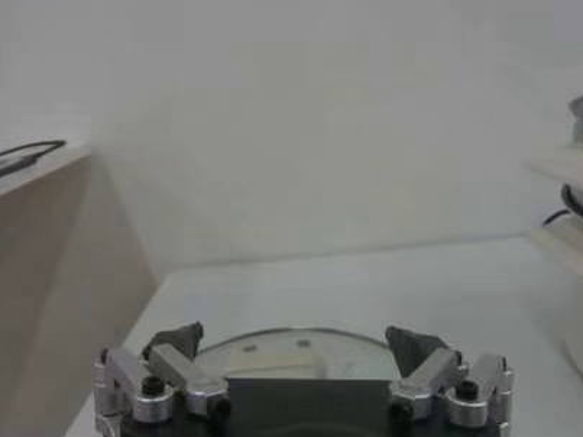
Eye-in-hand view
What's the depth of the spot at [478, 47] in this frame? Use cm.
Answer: approximately 60.8 cm
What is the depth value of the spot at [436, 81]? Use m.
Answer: approximately 0.623 m
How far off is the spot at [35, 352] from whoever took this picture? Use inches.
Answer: approximately 30.8 in
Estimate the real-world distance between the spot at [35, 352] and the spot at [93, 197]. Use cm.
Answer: approximately 30.4 cm
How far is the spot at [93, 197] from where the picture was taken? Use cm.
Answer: approximately 69.1 cm
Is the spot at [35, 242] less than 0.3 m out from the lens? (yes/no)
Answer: no
